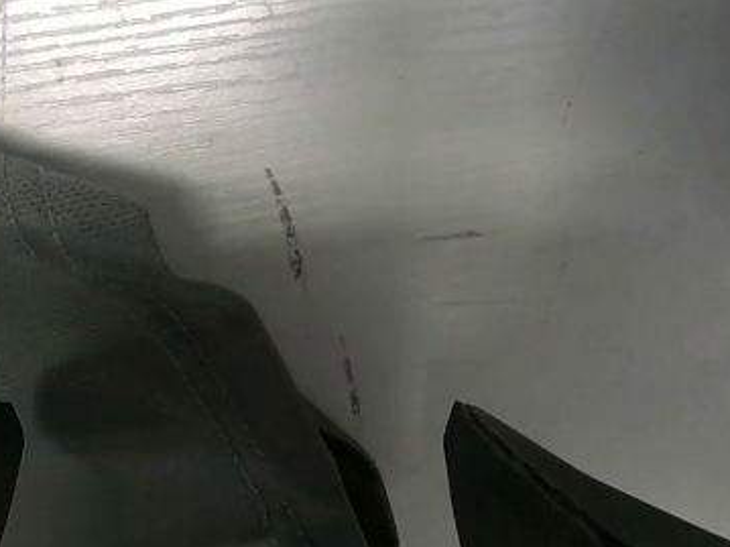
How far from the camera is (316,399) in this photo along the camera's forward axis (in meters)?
0.169

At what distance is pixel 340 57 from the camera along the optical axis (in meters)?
0.150

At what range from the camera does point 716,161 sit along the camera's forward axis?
15.8 cm

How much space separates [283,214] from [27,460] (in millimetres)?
73

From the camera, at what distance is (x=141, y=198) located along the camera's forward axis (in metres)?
0.155

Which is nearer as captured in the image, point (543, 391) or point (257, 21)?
point (257, 21)

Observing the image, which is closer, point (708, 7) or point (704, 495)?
point (708, 7)

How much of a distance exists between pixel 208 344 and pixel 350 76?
0.185ft

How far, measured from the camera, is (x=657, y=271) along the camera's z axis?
0.164 meters

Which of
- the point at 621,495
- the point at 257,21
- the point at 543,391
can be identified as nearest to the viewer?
the point at 621,495

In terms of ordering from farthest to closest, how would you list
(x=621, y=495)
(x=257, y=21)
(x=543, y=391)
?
(x=543, y=391) > (x=257, y=21) > (x=621, y=495)

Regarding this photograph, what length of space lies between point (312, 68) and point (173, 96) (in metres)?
0.026

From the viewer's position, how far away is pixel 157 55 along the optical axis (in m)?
0.147

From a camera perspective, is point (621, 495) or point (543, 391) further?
point (543, 391)

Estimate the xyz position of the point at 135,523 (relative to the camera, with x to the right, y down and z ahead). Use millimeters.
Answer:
(-49, 53, 162)

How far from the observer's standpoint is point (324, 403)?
0.556 feet

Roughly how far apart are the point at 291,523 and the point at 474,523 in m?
0.045

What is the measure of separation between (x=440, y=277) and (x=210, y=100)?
5.7 centimetres

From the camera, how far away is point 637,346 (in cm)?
16.9

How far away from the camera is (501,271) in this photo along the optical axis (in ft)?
0.534

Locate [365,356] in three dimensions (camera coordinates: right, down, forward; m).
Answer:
(0.000, 0.018, 0.167)

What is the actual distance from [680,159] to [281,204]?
0.075 metres

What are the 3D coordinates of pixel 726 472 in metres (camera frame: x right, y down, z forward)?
(0.077, 0.043, 0.178)
